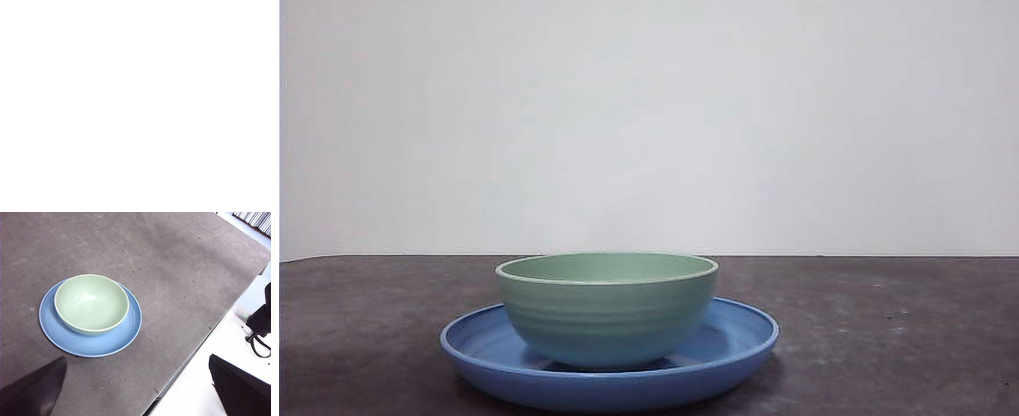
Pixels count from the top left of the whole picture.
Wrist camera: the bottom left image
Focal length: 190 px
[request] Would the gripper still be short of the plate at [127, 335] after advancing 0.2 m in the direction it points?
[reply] Yes
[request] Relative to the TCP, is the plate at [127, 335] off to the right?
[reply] No
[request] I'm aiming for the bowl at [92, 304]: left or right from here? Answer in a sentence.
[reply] To reach the bowl at [92, 304], the hand has to go left.
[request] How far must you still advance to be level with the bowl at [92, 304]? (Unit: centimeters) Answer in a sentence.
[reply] The bowl at [92, 304] lies ahead of the gripper tips, along the gripper axis, by 30.6 cm.
